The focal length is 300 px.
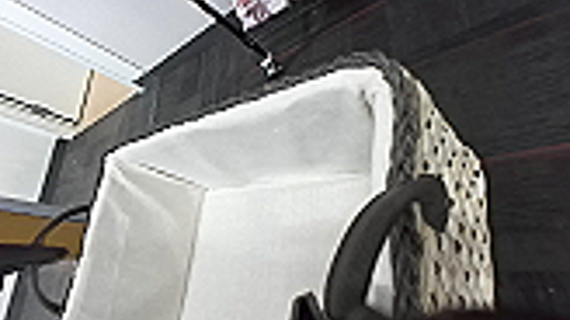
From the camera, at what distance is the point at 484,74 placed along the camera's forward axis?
0.788 metres

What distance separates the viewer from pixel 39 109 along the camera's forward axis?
8.767ft

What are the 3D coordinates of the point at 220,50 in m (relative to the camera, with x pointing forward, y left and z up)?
(1.623, 0.346, 0.589)

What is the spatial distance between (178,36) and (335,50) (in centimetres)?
98.4

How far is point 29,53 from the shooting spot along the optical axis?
262.6cm

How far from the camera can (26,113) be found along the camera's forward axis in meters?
2.584

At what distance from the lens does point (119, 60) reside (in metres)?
1.804

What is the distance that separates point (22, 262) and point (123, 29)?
5.425 feet

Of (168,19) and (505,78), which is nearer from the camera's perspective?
(505,78)

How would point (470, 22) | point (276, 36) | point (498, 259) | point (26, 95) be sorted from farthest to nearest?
point (26, 95)
point (276, 36)
point (470, 22)
point (498, 259)

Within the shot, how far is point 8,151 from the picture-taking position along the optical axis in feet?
8.306

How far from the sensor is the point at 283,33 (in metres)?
1.339

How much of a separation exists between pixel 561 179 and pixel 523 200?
77mm

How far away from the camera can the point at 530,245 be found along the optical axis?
639 millimetres

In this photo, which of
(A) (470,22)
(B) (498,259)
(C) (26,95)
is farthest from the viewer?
(C) (26,95)

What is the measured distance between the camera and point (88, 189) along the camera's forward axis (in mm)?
2220

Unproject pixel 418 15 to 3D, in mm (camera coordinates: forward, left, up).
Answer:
(955, -413, 446)

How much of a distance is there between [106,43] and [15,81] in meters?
1.573

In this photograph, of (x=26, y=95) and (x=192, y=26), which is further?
(x=26, y=95)

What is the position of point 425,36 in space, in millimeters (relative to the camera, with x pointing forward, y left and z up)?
(920, -418, 367)

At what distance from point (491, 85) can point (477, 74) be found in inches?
1.84

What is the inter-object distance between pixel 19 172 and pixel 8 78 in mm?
815

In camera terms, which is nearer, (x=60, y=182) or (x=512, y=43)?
(x=512, y=43)
